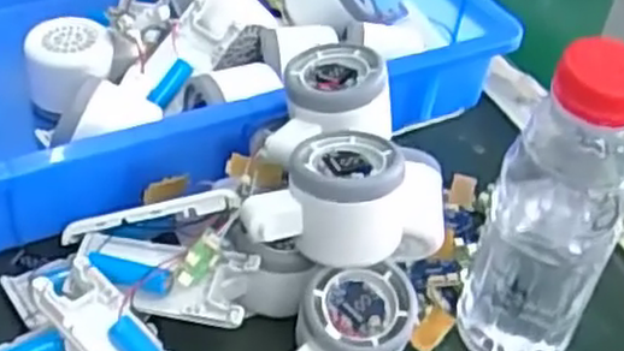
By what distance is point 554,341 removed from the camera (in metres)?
0.477

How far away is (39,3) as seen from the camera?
2.275 ft

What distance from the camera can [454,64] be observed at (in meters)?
0.582

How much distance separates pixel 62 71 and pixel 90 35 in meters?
0.034

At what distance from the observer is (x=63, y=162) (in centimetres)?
47.5

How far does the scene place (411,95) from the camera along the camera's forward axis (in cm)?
58.8

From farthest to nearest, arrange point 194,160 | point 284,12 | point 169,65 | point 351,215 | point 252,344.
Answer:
point 284,12, point 169,65, point 194,160, point 252,344, point 351,215

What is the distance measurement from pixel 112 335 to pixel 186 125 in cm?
12.7

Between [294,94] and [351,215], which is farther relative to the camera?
[294,94]

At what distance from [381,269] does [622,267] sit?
0.552 ft

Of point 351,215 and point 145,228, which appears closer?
point 351,215

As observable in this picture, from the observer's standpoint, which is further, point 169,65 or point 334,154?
point 169,65

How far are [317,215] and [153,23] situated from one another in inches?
9.38

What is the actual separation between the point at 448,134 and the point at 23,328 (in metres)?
0.323

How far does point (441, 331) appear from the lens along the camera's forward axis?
50.0 cm

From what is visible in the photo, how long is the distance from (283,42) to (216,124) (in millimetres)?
128

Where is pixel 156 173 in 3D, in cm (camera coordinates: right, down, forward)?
(-9.2, -0.1, 51.6)

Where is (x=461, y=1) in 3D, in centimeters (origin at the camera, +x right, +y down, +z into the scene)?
(11.0, -12.8, 63.4)

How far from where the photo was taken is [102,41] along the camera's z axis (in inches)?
22.92

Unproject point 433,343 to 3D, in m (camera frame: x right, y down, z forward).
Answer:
(0.069, 0.095, 0.497)

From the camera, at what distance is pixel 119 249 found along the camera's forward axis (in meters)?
0.488

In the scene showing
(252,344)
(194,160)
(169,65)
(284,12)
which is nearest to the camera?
(252,344)

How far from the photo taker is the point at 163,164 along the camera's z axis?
0.514 metres
